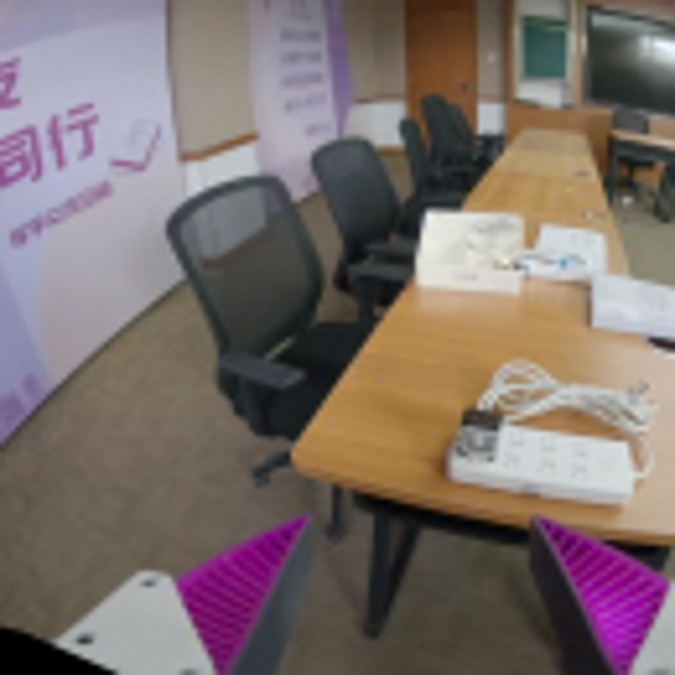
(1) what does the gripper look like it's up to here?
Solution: It seems to be approaching the table with its jaws open and empty, maybe to pick something up.
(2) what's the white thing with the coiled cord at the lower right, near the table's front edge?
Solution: It's a white power strip with its cable bundled behind it.
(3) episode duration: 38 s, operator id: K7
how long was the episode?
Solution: 38 s
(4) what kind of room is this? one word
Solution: Office
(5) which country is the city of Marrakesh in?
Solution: Morocco
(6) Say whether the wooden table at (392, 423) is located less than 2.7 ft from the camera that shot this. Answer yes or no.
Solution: Yes.
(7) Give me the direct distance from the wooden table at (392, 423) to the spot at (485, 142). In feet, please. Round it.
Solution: 9
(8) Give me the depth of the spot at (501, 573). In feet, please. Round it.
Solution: 4
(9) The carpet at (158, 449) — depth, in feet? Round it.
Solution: 5
